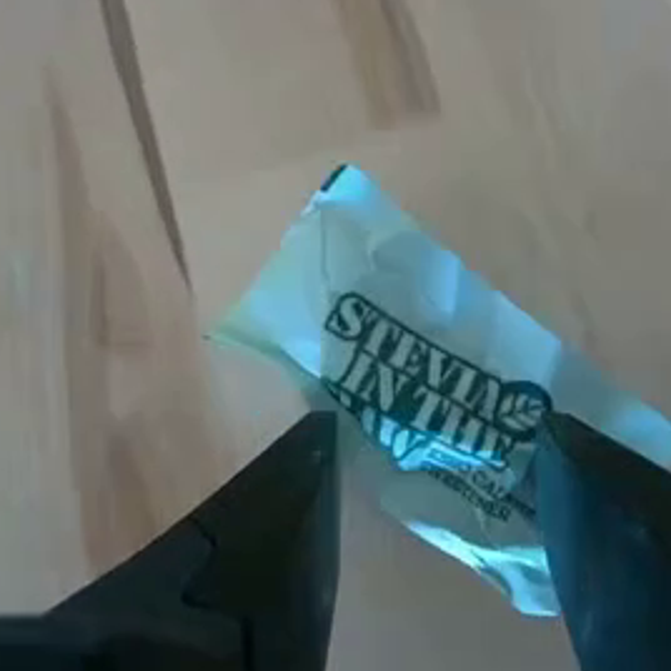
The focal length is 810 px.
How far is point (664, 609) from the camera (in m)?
0.070
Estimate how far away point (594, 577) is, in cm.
8.5
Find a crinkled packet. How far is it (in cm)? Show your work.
Position in the image: (446, 374)
Edges: (371, 482), (515, 305)
Apparent size = √((515 - 371)² + (482 - 305)²) = 228 px
Physical size ≈ 3.1 cm
Depth = focal length · physical size / apparent size = 810 · 3.1 / 228 = 11.0 cm
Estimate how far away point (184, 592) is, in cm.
6.1
